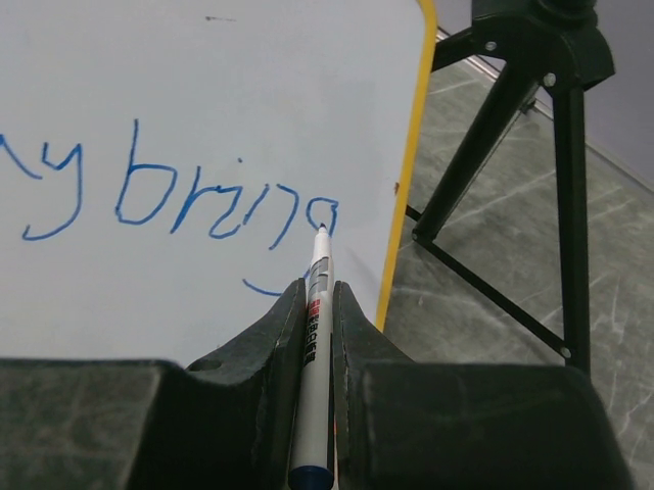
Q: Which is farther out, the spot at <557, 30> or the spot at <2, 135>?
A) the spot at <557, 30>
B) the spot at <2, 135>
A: B
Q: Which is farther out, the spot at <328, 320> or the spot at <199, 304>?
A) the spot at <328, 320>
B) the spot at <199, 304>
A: B
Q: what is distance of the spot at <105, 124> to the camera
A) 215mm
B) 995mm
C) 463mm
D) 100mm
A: A
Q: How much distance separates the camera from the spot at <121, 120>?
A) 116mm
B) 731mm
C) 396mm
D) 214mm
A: D
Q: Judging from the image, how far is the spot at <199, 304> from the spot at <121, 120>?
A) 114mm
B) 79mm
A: A
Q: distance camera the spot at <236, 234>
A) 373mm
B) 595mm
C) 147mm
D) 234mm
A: D
